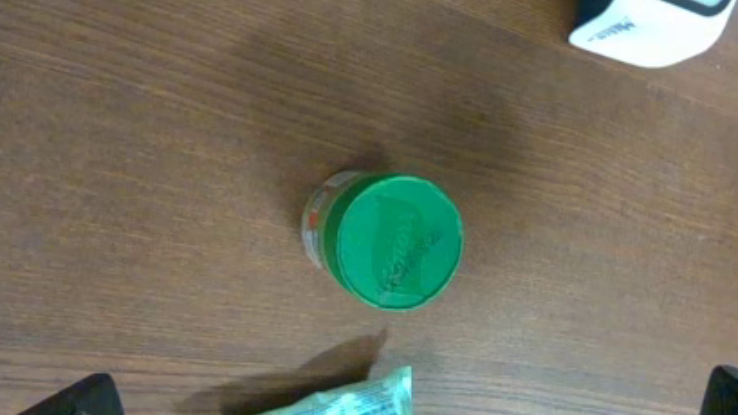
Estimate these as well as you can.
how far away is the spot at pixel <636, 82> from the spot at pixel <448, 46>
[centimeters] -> 15.5 centimeters.
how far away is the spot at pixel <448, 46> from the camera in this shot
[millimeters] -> 368 millimeters.
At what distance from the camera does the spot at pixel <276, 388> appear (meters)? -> 0.354 meters.
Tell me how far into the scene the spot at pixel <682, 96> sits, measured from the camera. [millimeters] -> 433 millimeters.
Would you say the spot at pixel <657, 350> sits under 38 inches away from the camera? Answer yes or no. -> Yes.
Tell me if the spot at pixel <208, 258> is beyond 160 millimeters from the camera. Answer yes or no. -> Yes.
